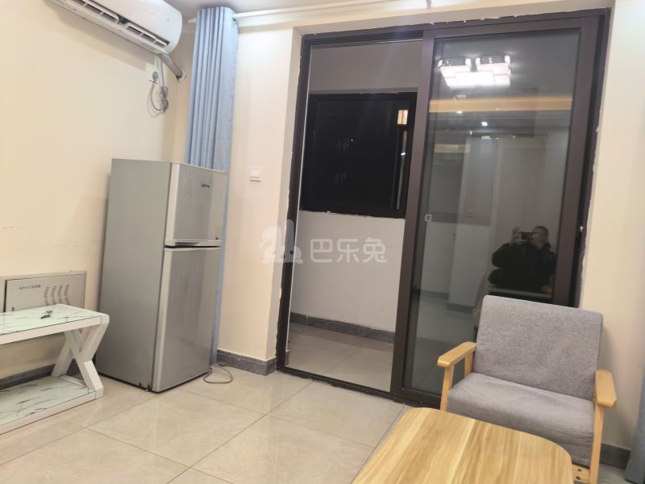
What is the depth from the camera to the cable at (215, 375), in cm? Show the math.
Edge pixels: (202, 376), (233, 376)
Physical span across the view ≈ 19.9 cm
Span in pixels = 233 - 202 = 31 px
Focal length ≈ 450 px
Depth = focal length * physical span / span in pixels = 450 * 19.9 / 31 = 288.9 cm
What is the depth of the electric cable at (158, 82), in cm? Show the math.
Edge pixels: (155, 57), (159, 115)
Physical span across the view ≈ 41.0 cm
Span in pixels = sqrt((159 - 155)^2 + (115 - 57)^2) = 58 px
Depth = focal length * physical span / span in pixels = 450 * 41.0 / 58 = 318.1 cm
